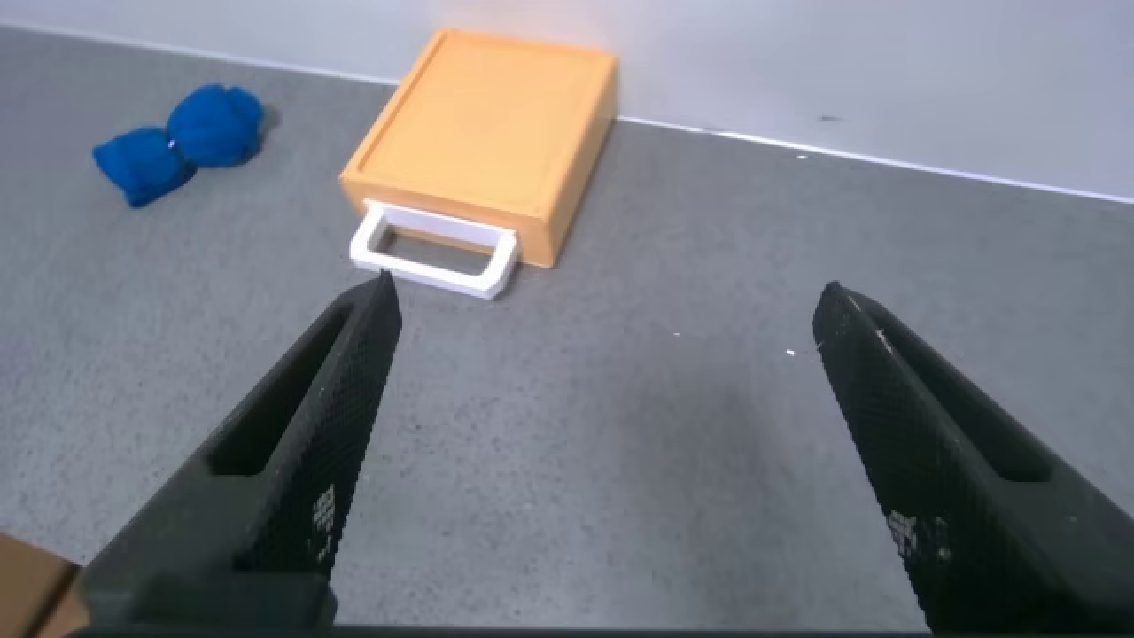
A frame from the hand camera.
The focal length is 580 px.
Q: Measured side to side, is the handle at (387, 215) larger than 30 millimeters?
[a] No [b] Yes
A: b
Q: What's the range from the camera to the handle at (387, 215)?
[a] 1457 millimeters [b] 527 millimeters [c] 877 millimeters [d] 317 millimeters
A: b
